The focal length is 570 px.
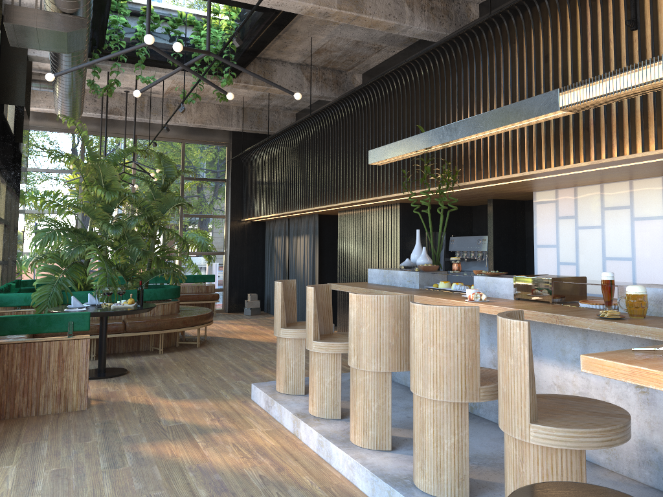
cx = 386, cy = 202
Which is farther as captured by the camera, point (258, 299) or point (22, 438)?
point (258, 299)

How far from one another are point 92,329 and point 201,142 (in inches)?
245

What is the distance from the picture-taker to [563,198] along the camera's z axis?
5.87 metres

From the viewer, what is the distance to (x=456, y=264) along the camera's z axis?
4969 millimetres

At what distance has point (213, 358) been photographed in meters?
7.37

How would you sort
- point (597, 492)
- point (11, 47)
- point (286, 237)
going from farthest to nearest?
point (286, 237) → point (11, 47) → point (597, 492)

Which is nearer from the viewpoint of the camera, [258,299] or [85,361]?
[85,361]

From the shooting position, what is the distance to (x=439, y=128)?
4.99m

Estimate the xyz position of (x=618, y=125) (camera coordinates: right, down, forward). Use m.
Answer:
(1.64, -0.55, 4.06)

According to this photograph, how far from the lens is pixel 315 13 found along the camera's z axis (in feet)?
20.6

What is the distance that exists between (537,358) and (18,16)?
16.7 feet

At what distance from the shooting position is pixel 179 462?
3803 mm

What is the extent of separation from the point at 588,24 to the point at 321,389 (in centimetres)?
344

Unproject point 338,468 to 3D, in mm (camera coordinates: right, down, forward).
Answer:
(-302, 1685, 3645)

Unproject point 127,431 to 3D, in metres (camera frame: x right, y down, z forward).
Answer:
(-2.00, 1.77, 4.44)

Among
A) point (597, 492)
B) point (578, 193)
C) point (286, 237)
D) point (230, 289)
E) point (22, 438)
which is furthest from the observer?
point (230, 289)

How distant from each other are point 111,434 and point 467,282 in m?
2.97

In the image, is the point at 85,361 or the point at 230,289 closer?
the point at 85,361

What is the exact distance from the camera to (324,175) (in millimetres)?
8845

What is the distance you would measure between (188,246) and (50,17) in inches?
182

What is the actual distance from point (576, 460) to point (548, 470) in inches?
4.7

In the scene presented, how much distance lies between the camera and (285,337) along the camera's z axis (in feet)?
16.4

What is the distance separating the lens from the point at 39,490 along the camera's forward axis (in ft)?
11.0
